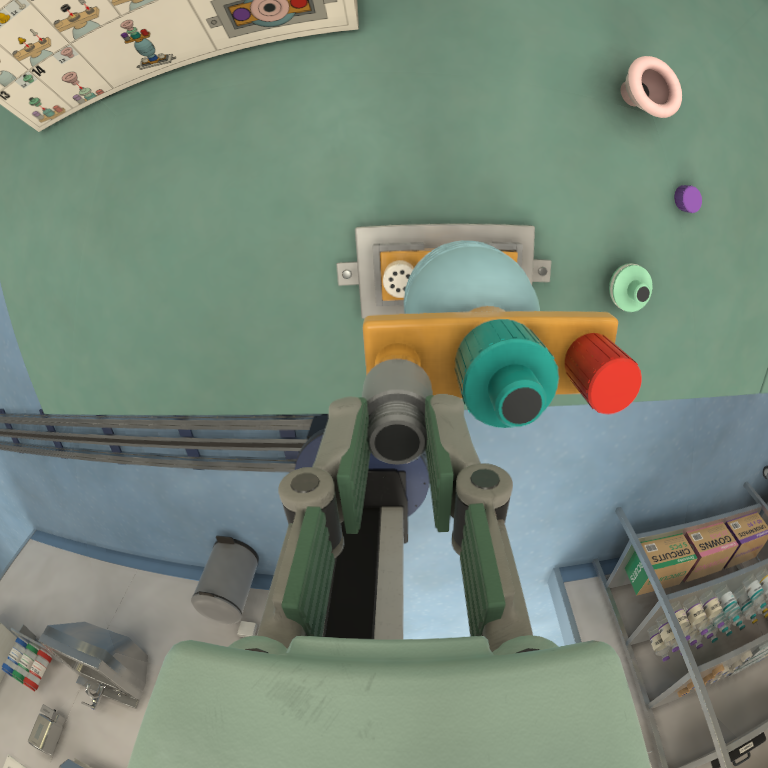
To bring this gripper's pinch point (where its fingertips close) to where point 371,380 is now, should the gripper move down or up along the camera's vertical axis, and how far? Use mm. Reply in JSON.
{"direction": "up", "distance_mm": 23}

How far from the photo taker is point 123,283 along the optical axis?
403mm

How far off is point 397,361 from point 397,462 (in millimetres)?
44

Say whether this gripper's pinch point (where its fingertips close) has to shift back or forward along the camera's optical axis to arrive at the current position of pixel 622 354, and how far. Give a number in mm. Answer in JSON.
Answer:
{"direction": "forward", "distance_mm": 22}

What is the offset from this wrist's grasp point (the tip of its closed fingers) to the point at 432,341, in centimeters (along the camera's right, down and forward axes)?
(1.9, -4.2, 5.2)

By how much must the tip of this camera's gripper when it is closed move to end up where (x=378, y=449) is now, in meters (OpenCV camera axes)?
(-0.006, 0.002, 0.006)

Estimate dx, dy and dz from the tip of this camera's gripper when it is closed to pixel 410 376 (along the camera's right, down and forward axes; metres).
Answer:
(0.006, -0.025, 0.020)

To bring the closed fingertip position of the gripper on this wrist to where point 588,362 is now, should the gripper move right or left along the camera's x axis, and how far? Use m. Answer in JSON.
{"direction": "right", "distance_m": 0.089}

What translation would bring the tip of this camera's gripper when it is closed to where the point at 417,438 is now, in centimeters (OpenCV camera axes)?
(0.7, -0.3, 0.3)

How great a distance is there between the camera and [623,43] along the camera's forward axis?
25.6cm

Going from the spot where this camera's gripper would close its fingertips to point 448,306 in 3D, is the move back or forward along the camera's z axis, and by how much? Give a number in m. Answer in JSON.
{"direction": "forward", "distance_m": 0.081}

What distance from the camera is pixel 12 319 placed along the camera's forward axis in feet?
1.394

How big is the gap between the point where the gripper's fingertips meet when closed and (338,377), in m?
0.326

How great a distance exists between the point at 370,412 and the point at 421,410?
0.019 metres

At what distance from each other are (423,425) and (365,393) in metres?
0.028

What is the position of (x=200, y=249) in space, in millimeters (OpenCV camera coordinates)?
(-201, -147, 386)

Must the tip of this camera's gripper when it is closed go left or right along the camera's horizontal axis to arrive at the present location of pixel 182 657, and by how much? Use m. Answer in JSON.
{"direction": "left", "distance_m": 0.035}

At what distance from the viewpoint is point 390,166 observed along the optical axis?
13.58 inches

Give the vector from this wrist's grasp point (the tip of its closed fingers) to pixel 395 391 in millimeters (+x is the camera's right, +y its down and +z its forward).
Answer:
(0, -19, 8)

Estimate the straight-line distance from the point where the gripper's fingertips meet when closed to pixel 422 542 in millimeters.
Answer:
1733
